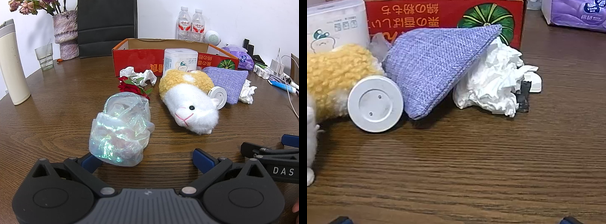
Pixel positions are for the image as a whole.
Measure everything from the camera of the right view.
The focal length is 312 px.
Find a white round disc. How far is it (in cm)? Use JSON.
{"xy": [375, 104], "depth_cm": 21.5}
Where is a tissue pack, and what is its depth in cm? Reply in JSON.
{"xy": [586, 3], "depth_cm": 42.1}
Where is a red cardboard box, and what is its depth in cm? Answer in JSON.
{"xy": [440, 14], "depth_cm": 29.6}
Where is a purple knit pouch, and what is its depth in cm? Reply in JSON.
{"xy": [436, 64], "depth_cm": 21.9}
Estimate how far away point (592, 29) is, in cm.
44.6
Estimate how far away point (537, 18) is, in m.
0.492
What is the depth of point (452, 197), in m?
0.178
